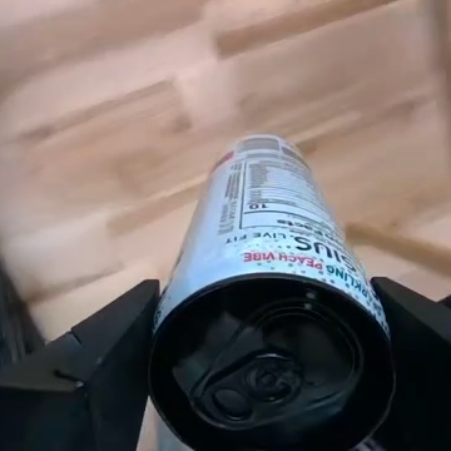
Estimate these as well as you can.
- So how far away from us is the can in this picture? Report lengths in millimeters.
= 84
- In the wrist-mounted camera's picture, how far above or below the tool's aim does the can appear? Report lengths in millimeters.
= 2 down
